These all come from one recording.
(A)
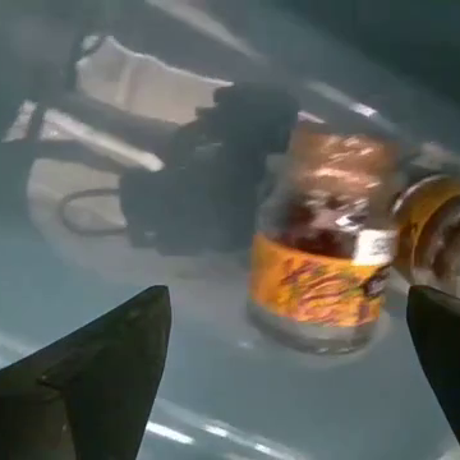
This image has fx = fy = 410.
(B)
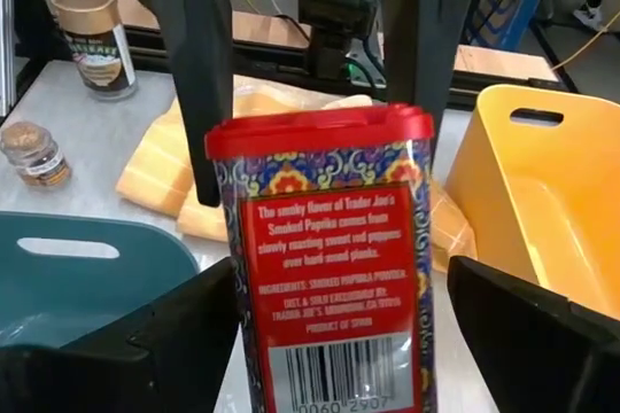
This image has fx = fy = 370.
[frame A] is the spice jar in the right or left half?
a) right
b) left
a) right

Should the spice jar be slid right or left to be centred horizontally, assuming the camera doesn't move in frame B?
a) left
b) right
b) right

